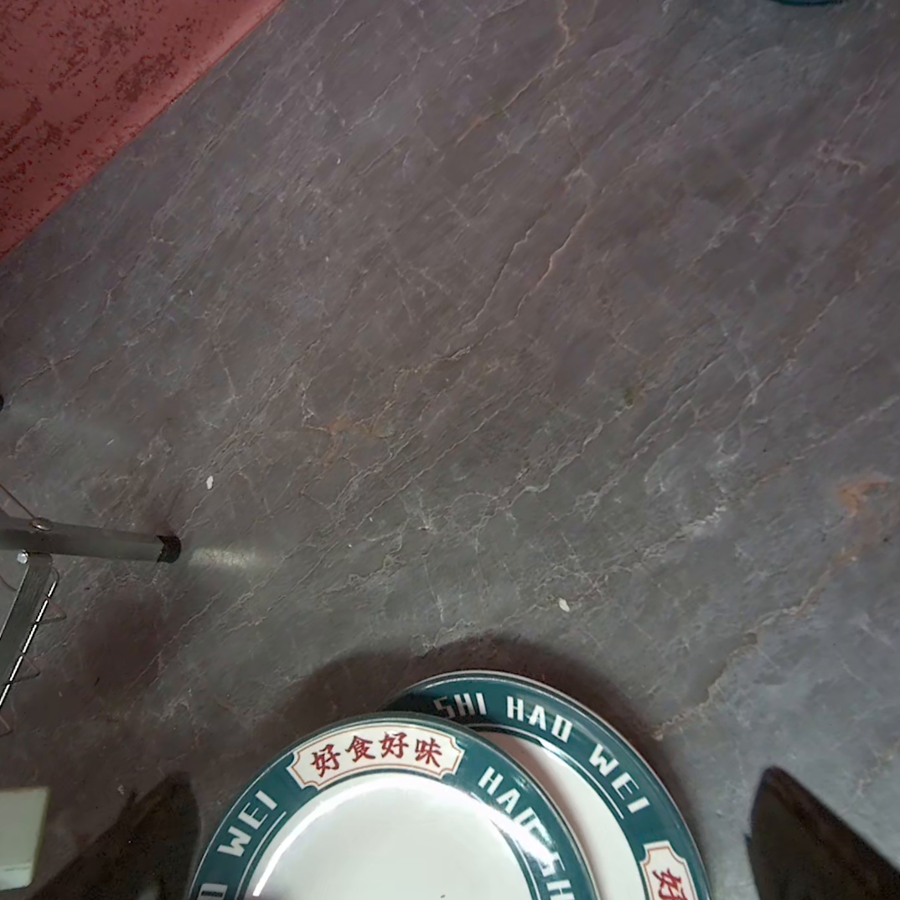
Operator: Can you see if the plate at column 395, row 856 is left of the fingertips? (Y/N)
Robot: Y
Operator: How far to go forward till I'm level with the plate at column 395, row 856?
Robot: 101 mm
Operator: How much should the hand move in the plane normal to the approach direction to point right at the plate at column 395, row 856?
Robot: left by 31 mm and down by 172 mm
